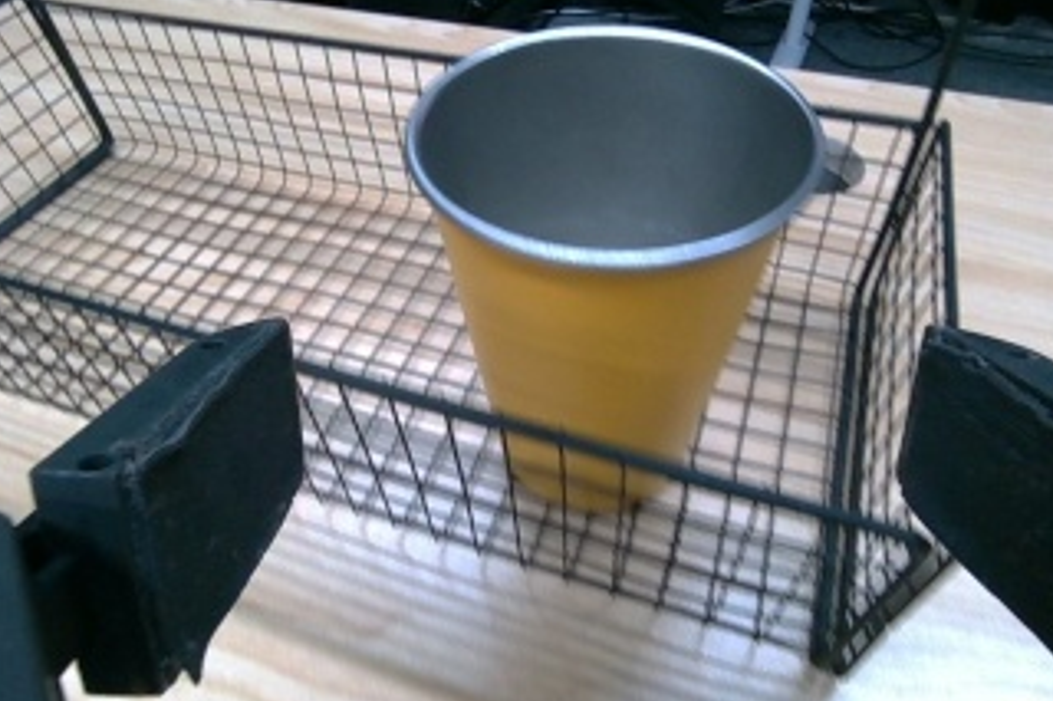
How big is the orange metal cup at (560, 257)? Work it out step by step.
Physical size ≈ 9.9 cm
Endpoints: (490, 398), (673, 33)
Size in the image = √((673 - 490)² + (398 - 33)²) = 408 px
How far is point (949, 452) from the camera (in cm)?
8.0
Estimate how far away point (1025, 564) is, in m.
0.070
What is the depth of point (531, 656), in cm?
18.7
